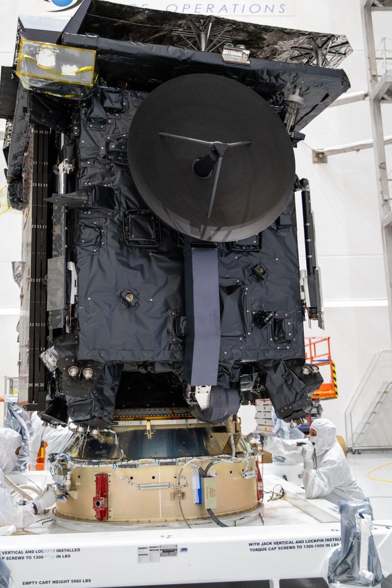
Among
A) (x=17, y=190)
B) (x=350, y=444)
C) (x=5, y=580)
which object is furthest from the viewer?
(x=350, y=444)

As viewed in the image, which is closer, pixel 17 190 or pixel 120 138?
pixel 120 138

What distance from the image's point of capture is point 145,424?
476 cm

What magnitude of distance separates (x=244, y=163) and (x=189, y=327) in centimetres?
133

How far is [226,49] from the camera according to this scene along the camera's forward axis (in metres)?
4.75

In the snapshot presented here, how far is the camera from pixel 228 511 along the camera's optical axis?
4.58 m

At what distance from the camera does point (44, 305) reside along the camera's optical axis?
511 cm

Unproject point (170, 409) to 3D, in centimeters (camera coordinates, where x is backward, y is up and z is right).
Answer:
(-504, -95, -21)

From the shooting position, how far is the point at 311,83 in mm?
5044

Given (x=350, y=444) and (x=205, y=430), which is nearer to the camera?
(x=205, y=430)

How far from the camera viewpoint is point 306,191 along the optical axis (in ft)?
17.9

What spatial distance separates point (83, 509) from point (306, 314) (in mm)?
2678

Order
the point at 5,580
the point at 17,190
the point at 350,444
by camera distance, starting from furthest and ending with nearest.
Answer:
the point at 350,444
the point at 17,190
the point at 5,580

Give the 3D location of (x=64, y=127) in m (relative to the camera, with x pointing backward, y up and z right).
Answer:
(-5.04, 1.42, -1.13)

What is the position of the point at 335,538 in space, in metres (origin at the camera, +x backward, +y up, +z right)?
(-3.62, -1.42, 0.81)

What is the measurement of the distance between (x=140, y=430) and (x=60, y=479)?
71cm

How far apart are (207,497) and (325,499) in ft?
9.58

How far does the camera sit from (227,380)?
15.8 feet

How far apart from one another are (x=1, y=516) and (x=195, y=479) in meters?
1.66

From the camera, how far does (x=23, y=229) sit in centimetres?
612

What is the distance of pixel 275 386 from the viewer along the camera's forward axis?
196 inches

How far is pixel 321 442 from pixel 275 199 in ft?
11.6

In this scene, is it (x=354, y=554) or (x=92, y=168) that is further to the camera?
(x=92, y=168)
